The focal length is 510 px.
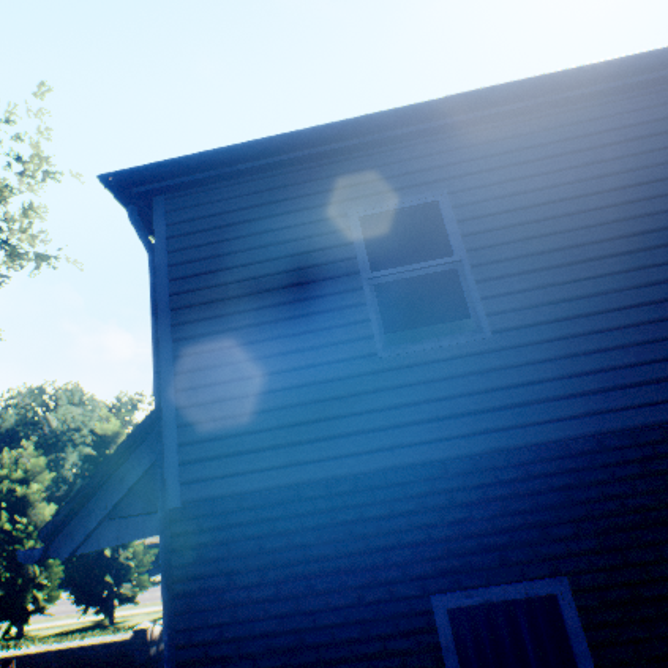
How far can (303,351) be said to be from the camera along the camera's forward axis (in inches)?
191

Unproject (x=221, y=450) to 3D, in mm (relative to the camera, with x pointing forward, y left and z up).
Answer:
(4661, 1033, -1037)

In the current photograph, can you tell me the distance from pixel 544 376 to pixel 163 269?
3814 mm

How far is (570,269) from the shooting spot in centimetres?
483

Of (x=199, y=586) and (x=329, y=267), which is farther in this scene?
(x=329, y=267)

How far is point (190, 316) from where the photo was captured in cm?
503

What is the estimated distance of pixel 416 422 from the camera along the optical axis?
4.59 metres

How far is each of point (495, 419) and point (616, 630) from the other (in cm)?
164

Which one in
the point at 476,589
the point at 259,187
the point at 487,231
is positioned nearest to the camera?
the point at 476,589

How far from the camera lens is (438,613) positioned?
419cm

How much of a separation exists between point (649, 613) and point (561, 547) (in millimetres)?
682

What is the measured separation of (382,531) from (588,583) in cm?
155

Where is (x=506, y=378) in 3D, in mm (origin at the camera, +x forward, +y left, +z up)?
(4621, -1494, -360)

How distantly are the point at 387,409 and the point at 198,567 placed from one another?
6.85 feet

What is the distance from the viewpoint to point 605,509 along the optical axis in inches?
169

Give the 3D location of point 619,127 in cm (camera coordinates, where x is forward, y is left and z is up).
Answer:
(518, -291, 214)

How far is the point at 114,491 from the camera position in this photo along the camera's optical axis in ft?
15.5

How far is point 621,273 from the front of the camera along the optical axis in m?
4.78

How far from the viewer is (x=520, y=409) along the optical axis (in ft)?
14.9

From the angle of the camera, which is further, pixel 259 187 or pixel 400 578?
pixel 259 187

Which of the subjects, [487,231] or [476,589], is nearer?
[476,589]

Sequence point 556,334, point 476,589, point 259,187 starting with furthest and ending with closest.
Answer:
point 259,187
point 556,334
point 476,589

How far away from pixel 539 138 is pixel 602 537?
3.73 m
